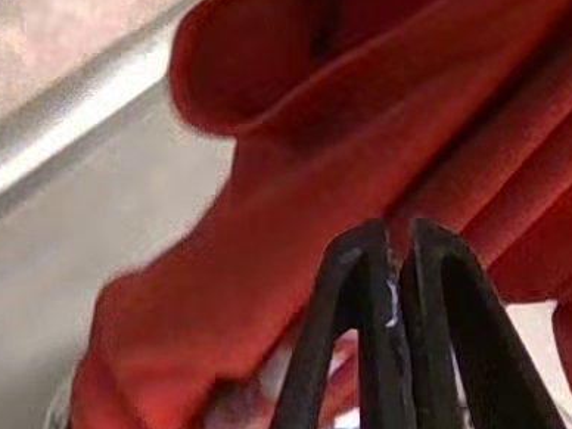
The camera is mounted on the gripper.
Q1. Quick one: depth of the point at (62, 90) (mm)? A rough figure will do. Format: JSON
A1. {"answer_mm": 854}

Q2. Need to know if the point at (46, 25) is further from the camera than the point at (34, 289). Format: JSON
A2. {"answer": false}

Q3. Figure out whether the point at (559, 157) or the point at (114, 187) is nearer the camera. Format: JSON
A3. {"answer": "point at (559, 157)"}

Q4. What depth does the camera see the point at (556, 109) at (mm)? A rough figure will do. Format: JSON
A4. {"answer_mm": 197}

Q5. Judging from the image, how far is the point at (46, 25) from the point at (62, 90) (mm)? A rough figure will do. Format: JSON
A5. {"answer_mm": 56}

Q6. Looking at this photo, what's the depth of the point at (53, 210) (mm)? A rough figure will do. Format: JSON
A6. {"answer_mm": 1036}

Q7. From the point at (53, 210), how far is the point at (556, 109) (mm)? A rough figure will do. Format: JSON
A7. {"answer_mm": 893}

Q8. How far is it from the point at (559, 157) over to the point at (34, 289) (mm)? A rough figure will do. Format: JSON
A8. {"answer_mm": 863}

